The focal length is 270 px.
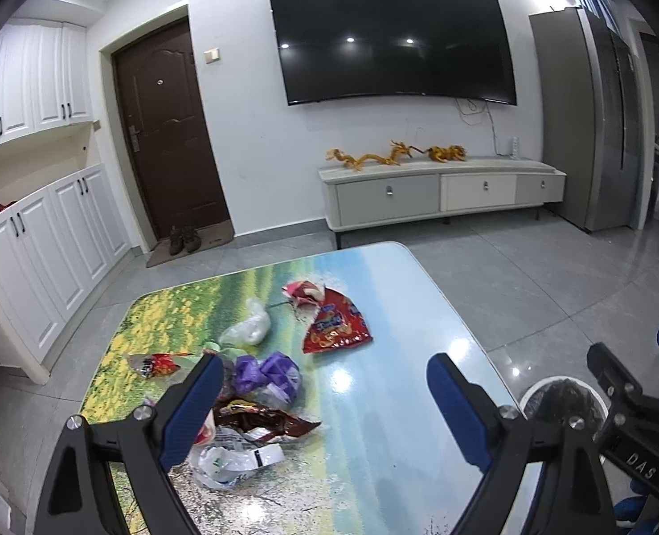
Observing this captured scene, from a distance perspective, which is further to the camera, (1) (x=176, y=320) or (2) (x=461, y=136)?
(2) (x=461, y=136)

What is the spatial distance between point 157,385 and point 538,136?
2.568 metres

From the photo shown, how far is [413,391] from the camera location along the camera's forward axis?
252 mm

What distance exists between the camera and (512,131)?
1496mm

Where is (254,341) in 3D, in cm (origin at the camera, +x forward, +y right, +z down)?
(33.1, -9.5, 9.4)

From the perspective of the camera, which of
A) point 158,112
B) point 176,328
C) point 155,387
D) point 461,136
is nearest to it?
point 155,387

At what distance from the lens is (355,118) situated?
1.417 meters

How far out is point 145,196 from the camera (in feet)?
6.651

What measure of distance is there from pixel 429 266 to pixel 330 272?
0.925m

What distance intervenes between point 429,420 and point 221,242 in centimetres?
190.1

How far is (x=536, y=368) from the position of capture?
2.163 feet

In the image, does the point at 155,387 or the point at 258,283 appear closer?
the point at 155,387

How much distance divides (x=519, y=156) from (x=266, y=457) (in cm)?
230.0

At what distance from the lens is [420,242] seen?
146.2 centimetres

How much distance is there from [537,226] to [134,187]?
3201 mm

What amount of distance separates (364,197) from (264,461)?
1.312 m

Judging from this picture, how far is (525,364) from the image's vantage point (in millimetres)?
686

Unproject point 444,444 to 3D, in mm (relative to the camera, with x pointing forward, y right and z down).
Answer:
(195, 106, 159)

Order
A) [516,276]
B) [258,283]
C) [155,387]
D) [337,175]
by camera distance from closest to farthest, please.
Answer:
1. [155,387]
2. [258,283]
3. [516,276]
4. [337,175]

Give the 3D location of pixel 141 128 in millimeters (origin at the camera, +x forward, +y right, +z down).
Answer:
(1724, -1614, -1219)

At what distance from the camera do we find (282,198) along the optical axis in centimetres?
163.2

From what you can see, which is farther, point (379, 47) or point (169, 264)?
point (169, 264)

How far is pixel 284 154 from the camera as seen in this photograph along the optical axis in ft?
4.897
